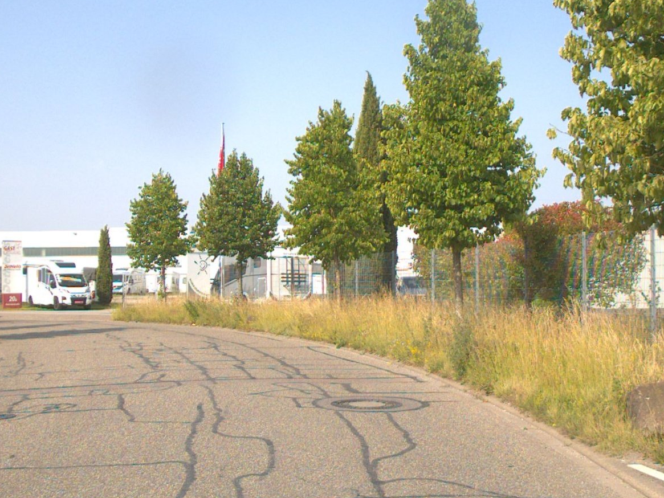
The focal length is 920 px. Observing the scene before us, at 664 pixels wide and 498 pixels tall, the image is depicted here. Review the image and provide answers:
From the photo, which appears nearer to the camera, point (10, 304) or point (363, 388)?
point (363, 388)

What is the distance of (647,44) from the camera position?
29.6 feet

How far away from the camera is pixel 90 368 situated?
1567 centimetres

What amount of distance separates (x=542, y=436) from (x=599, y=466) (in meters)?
1.29

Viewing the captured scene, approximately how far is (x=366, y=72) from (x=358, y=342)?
14.9 metres

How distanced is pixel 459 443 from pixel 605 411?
139 centimetres

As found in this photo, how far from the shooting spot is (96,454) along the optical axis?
7.95 meters

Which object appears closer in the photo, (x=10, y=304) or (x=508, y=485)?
(x=508, y=485)

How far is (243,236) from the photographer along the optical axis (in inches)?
1201

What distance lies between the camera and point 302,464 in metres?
7.34

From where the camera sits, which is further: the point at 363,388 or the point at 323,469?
the point at 363,388

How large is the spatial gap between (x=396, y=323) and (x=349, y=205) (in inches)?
215

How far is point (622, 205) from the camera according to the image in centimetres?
872

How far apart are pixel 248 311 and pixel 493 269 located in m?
8.72

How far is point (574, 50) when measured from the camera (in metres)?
8.98

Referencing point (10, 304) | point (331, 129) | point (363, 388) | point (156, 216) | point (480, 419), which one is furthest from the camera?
point (10, 304)

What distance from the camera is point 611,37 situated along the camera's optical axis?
8554mm

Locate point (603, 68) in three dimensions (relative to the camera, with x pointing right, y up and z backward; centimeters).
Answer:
(253, 160, -860)

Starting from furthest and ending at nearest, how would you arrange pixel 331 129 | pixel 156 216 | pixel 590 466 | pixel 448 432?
pixel 156 216 > pixel 331 129 > pixel 448 432 > pixel 590 466

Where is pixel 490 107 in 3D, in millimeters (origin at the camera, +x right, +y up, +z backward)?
(2753, 2338, -16011)

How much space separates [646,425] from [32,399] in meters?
7.69

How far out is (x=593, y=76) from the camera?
30.9ft

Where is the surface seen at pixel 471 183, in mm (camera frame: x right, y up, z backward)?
(2336, 1036, -15393)
